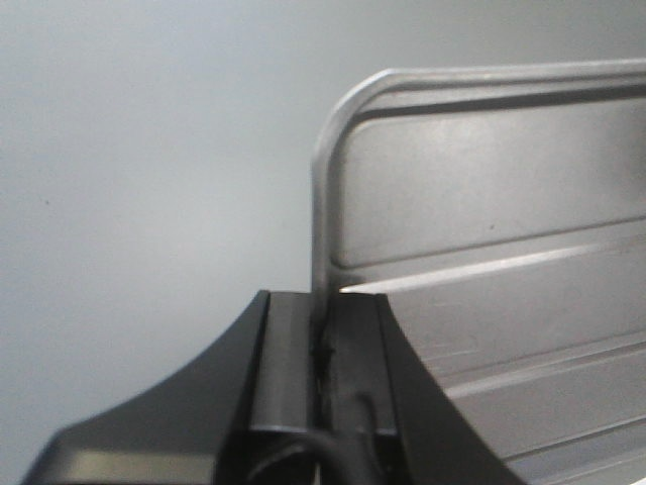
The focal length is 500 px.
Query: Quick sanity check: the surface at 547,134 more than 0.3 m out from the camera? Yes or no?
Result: No
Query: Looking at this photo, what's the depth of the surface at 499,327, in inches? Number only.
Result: 7.1
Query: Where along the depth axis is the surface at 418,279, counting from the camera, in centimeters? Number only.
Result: 15.7
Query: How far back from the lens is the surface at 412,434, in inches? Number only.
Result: 2.8
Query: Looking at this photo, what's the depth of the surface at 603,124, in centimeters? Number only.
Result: 14.9
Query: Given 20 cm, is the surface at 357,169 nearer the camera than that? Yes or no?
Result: Yes
